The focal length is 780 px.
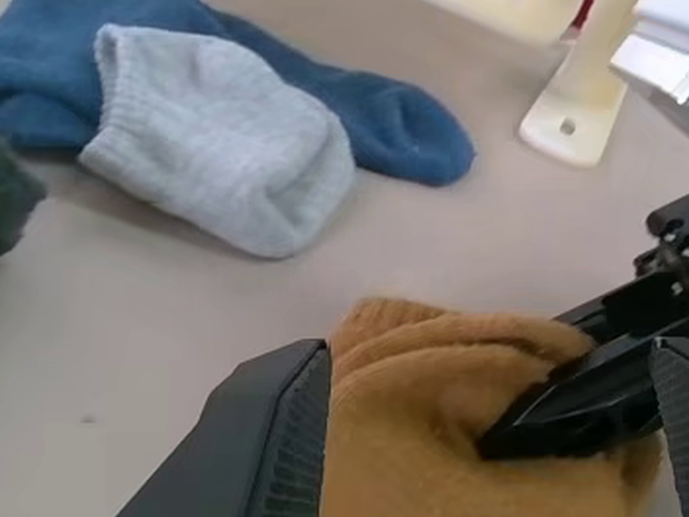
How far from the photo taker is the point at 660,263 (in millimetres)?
201

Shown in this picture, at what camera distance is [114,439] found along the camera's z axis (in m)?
0.187

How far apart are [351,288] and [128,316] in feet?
0.242

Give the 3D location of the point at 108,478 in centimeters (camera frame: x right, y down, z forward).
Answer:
(-5.4, 5.1, 17.8)

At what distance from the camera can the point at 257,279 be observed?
9.88 inches

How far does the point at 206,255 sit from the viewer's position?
254 mm

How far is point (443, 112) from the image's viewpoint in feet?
1.200

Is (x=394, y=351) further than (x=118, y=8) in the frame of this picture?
No

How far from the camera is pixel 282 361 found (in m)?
0.091

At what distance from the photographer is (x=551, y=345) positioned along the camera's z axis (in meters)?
0.191

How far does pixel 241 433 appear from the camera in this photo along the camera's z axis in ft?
0.245

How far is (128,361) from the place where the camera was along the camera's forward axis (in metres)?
0.208

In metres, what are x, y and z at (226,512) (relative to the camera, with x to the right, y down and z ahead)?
(-0.010, 0.021, 0.065)

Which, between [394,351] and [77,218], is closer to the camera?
[394,351]

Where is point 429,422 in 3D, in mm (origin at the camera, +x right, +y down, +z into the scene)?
(21, 40, 187)

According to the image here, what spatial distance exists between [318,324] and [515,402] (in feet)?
0.237

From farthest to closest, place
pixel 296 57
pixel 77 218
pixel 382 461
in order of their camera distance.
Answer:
pixel 296 57 > pixel 77 218 > pixel 382 461

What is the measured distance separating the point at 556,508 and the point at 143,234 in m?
0.155

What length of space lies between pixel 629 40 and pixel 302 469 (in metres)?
0.136

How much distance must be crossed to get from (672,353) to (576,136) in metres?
0.333

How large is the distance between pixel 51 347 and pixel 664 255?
16.2 cm

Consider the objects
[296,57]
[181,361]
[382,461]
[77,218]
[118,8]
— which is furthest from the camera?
[296,57]

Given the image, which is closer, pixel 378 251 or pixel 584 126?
pixel 378 251
